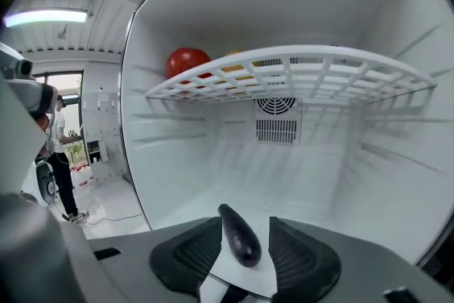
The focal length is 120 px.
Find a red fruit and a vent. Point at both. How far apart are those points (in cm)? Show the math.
Red fruit: at (187, 60), depth ~ 14.1 cm
Vent: at (276, 130), depth ~ 25.7 cm
Difference across the image ~ 17.6 cm
Depth difference = 25.7 - 14.1 = 11.6 cm
Distance = sqrt(difference across the image**2 + depth difference**2) = sqrt(17.6**2 + 11.6**2) = 21.1 cm
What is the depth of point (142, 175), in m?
0.17
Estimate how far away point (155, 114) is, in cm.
18.0
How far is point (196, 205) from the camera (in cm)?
29.2
